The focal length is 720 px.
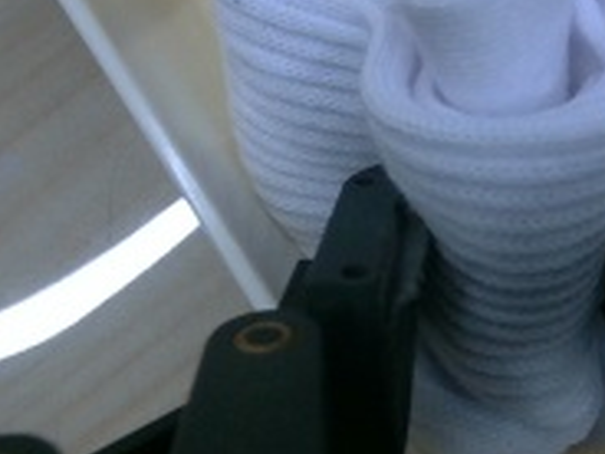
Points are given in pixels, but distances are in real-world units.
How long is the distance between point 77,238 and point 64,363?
0.029m

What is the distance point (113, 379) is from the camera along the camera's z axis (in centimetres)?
17.8

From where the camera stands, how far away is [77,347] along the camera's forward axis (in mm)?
180

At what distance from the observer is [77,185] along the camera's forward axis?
0.584 feet

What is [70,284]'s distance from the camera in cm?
17.9

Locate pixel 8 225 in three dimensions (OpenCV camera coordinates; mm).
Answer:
(-65, -1, 181)

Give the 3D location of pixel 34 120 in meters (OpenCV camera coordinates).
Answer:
(-0.060, -0.025, 0.179)

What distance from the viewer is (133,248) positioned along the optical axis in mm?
176

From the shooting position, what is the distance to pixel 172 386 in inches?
6.93

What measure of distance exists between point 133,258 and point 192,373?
0.030m

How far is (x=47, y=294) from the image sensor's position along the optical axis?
180mm

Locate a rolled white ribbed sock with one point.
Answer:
(531, 103)

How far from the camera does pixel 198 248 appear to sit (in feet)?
0.569
